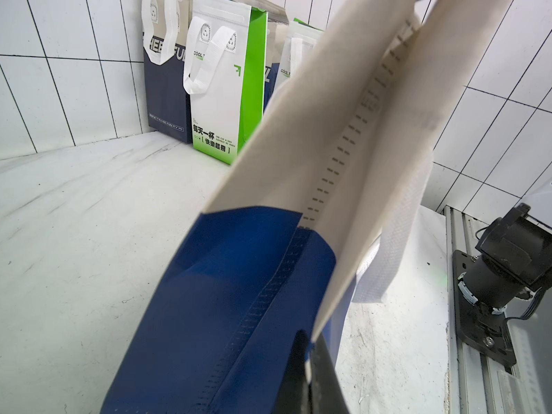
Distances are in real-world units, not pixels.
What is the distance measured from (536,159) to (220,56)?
67.6cm

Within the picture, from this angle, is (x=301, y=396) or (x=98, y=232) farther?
(x=98, y=232)

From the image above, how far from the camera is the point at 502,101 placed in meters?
0.43

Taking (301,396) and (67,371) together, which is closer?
(301,396)

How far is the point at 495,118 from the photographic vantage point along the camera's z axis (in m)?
0.45

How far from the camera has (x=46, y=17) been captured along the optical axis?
0.43 metres

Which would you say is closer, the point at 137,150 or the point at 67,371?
the point at 67,371

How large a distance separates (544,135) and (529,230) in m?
0.33

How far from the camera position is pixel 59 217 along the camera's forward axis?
34.8 centimetres

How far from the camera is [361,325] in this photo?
0.923ft

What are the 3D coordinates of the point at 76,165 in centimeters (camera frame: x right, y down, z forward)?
(-34.4, -6.8, 44.8)

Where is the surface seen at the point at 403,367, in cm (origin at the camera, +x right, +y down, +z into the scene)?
(14.5, 17.2, 24.8)

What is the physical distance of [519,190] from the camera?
1.540 ft

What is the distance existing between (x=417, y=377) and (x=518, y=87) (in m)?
0.54

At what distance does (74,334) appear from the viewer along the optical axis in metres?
0.24

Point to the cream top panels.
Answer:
[317,143]

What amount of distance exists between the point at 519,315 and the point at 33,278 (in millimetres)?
627

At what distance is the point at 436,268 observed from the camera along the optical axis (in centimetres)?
38.1
